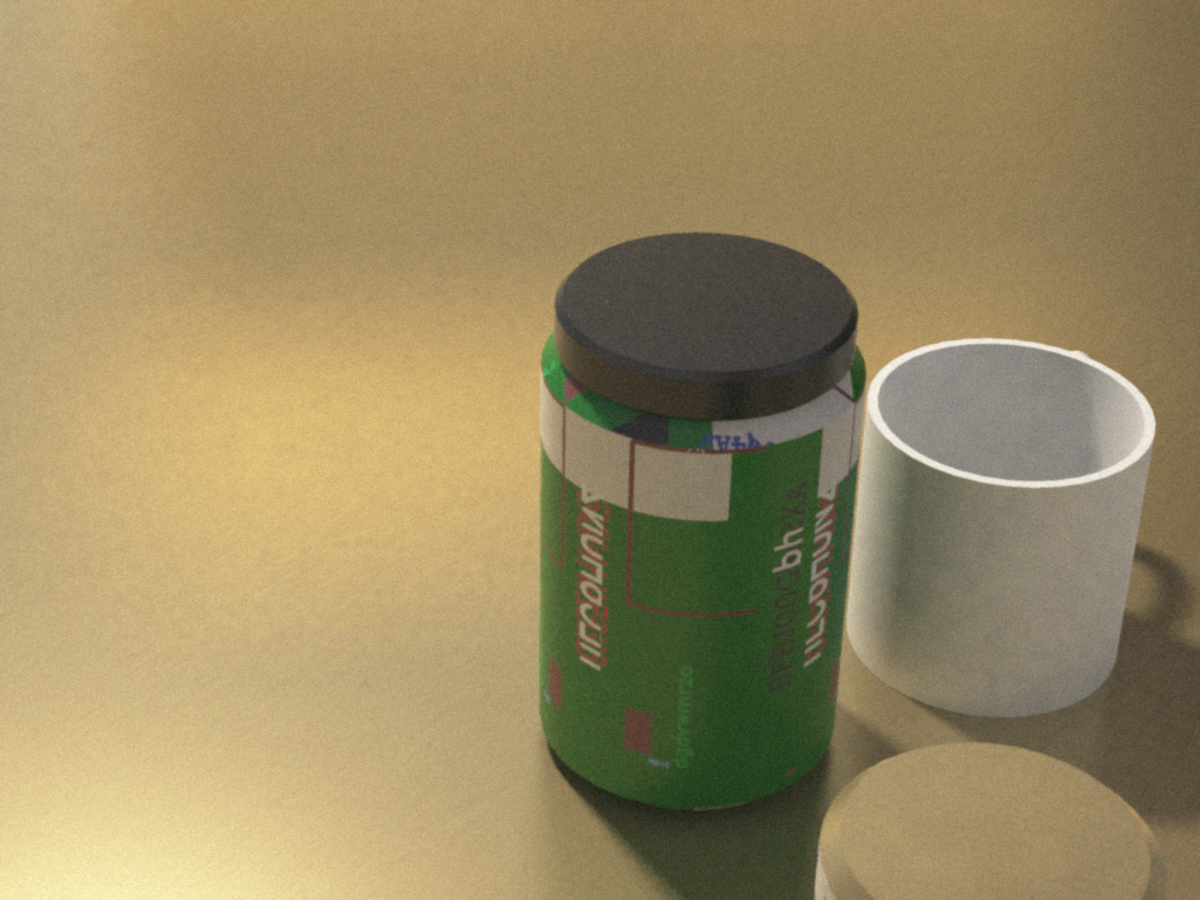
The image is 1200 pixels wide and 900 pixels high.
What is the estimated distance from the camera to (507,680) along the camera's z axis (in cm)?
71.5

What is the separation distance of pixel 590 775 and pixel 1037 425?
0.628 ft

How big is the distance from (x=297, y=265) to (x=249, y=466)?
152 mm

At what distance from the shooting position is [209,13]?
3.846 feet

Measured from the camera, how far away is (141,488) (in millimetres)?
803

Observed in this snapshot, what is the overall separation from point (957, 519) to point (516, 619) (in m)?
0.153

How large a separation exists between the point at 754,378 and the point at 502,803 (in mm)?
159

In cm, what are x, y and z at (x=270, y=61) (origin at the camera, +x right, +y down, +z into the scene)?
(-16.0, -18.9, 112.1)

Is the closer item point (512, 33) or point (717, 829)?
point (717, 829)

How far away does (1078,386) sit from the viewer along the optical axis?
2.379ft

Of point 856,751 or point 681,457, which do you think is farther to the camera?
point 856,751

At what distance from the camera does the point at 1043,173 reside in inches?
40.54

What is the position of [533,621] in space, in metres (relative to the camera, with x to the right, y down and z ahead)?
(-0.021, 0.055, 0.741)

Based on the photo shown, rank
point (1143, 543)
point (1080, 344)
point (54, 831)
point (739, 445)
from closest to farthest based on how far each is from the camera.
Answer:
1. point (739, 445)
2. point (54, 831)
3. point (1143, 543)
4. point (1080, 344)

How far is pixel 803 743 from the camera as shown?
662 mm

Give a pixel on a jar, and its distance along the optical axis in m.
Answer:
[696,516], 0.604 m

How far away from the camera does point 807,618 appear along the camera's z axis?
636mm

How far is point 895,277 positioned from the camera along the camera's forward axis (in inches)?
37.16
